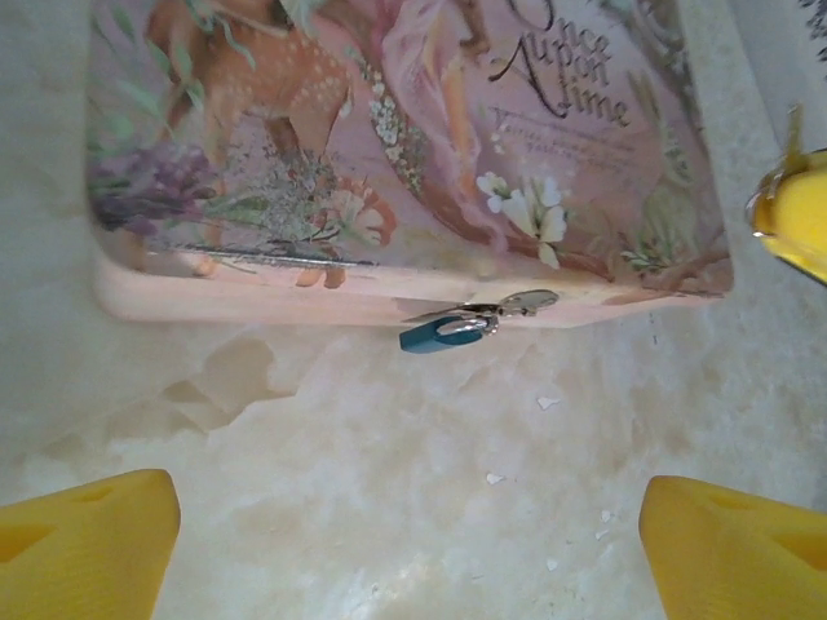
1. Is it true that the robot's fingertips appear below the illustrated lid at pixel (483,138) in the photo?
Yes.
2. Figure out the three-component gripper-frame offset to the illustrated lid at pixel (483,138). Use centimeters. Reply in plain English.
Go 2.3 cm to the right, 5.2 cm up and 9.4 cm forward.
